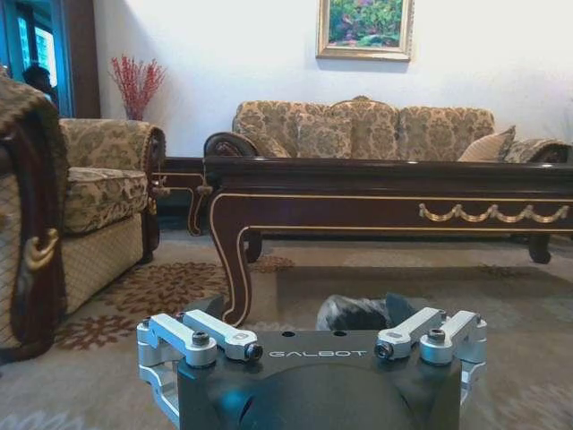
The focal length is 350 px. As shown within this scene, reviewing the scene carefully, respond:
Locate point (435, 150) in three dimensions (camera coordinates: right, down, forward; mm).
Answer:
(1147, -544, 2744)

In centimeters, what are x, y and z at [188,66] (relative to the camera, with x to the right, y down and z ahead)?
(-82.8, -126.7, 290.6)

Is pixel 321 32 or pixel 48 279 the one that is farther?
pixel 321 32

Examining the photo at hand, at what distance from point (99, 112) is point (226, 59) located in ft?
3.734

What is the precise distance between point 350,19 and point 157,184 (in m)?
2.153

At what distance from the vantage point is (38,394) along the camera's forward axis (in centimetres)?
75.3

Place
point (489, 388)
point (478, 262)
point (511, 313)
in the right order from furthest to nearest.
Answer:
point (478, 262) > point (511, 313) > point (489, 388)

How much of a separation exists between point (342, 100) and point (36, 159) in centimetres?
248.7

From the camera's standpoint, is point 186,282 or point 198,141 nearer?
point 186,282

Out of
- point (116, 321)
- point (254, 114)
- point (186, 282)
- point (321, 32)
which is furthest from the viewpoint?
point (321, 32)

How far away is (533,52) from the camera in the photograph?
2.992 metres

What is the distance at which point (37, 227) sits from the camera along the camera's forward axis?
2.842 feet

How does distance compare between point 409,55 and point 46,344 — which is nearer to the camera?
point 46,344

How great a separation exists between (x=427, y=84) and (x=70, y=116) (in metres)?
2.852

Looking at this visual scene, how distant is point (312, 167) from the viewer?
3.236 ft

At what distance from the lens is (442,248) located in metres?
2.142

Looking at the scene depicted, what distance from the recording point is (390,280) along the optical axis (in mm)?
1543

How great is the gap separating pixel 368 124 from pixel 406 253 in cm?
120.3

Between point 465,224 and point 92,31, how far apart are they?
309.7cm

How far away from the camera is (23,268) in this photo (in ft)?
2.747

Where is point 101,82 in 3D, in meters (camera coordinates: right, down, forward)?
(-1.545, -1.132, 2.895)

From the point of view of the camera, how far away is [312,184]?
101.5 cm

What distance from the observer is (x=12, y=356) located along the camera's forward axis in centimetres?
86.5
